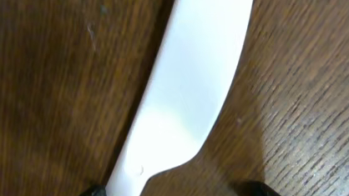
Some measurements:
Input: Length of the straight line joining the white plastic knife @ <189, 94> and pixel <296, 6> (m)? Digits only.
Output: 0.036
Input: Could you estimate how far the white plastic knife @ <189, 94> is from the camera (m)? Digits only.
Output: 0.079
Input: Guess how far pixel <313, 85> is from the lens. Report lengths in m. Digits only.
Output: 0.073
